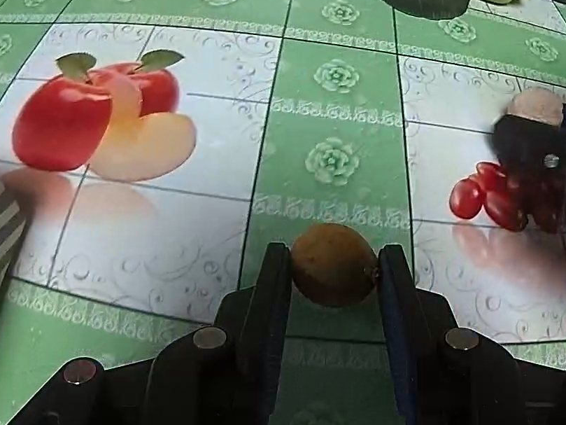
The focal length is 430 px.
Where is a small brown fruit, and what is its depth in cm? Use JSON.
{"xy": [334, 275], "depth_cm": 10.9}
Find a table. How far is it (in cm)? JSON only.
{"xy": [338, 92], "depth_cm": 19.2}
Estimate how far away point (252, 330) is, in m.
0.079
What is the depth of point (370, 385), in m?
0.120
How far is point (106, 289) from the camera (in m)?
0.125
